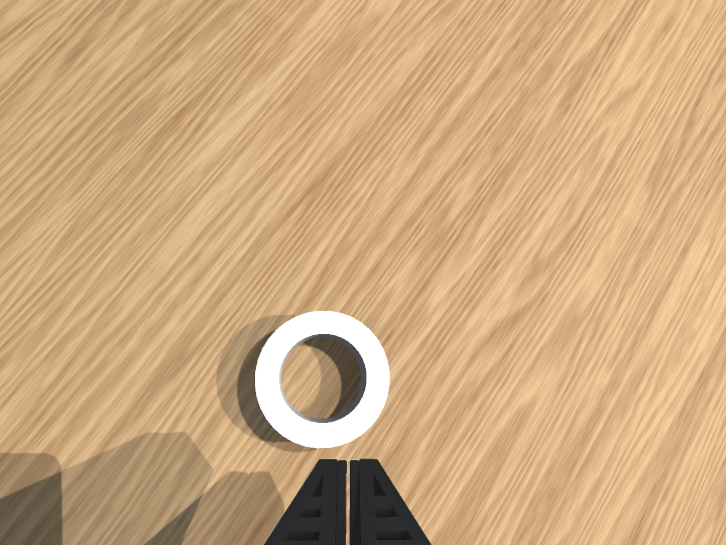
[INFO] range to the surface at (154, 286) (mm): 200
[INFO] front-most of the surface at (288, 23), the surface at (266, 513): surface at (266, 513)
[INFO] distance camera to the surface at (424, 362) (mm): 207
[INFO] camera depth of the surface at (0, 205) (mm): 200
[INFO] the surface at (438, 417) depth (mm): 203
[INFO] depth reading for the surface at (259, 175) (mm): 215
